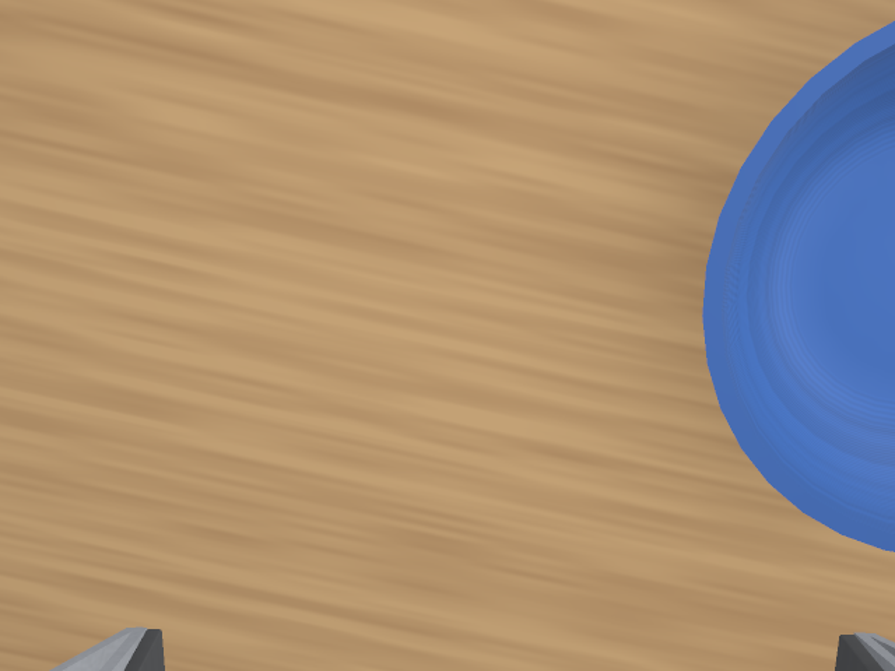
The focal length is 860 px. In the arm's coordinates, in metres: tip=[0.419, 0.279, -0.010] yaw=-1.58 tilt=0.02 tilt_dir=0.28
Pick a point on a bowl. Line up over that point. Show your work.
Bowl: at (881, 290)
Where the gripper would land: (480, 520)
Gap right in the picture ≈ 0.071 m
Gap up in the picture ≈ 0.047 m
Picture right, in the arm's axes = (cos(yaw), sin(yaw)) = (cos(-1.58), sin(-1.58)) = (-0.009, -1.000)
Picture up, in the arm's axes = (-sin(yaw), cos(yaw)) = (1.000, -0.009)
Move = gap right × picture right + gap up × picture up = 0.071 × (-0.009, -1.000) + 0.047 × (1.000, -0.009) = (0.046, -0.071) m
New position = tip + move = (0.419, 0.279) + (0.046, -0.071) = (0.465, 0.208) m
Distance to move = √(0.046² + (-0.071)²) = 0.085 m
Lined up to begin with (within 0.02 m)? 0.085 ≥ 0.02, so no
